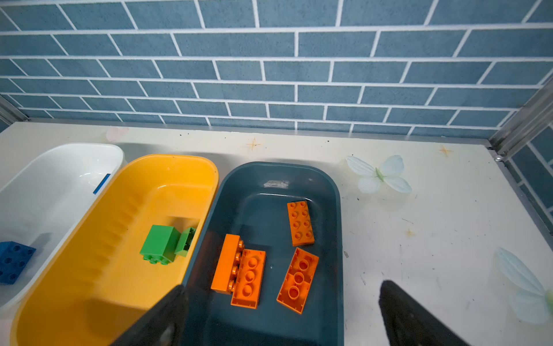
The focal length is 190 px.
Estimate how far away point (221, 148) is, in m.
0.412
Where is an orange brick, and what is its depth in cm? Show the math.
Pixel: (296, 285)
Edges: (286, 275), (310, 285)
Size in the image = √((310 − 286)² + (285 − 275)²) = 26 px
Actual size ≈ 3.2 cm
Distance from the camera = focal length × actual size / size in the image = 190 × 3.2 / 26 = 23.4 cm
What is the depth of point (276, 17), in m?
0.300
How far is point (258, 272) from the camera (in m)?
0.254
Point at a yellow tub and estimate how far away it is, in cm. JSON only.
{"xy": [96, 287], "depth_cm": 26.3}
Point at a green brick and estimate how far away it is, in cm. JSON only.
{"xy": [162, 239], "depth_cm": 26.5}
